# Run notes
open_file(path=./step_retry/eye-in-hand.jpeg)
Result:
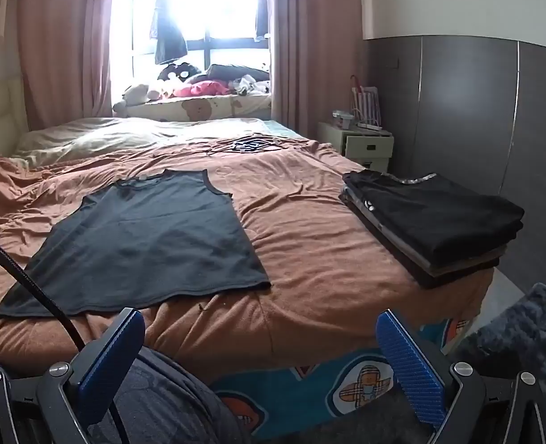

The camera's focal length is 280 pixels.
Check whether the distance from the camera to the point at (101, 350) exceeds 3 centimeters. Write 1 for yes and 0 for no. 1
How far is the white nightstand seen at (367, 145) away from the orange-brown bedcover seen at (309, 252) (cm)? 139.0 centimeters
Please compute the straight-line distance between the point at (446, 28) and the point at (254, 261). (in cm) 165.7 centimeters
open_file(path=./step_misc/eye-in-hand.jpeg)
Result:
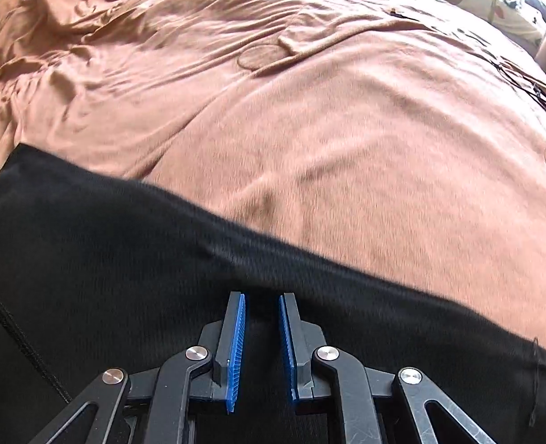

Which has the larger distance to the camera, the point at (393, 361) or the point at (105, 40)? the point at (105, 40)
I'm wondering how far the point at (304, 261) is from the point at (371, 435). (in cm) 9.4 centimeters
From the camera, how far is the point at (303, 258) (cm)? 13.9 centimeters
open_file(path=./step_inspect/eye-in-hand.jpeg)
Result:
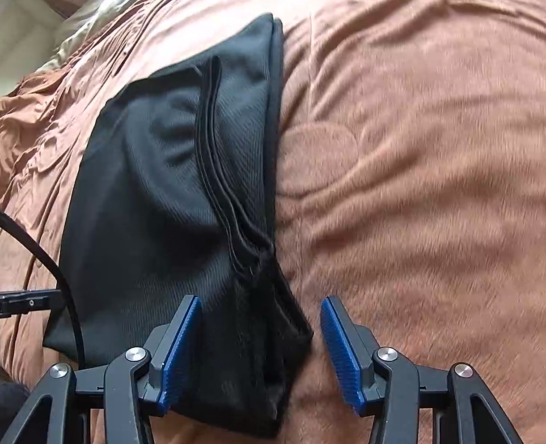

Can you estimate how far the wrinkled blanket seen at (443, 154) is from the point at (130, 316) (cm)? 18.0 centimeters
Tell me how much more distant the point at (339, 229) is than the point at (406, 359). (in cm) 5.9 centimeters
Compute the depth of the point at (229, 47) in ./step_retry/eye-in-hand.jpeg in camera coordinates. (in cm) 203.2 centimeters
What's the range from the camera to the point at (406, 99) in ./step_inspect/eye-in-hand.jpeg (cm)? 12.6 centimeters
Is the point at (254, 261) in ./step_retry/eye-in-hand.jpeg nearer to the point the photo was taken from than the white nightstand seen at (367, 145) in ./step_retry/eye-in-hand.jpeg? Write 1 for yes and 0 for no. 1
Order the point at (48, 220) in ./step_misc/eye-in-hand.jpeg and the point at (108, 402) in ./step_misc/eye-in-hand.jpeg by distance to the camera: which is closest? the point at (108, 402) in ./step_misc/eye-in-hand.jpeg
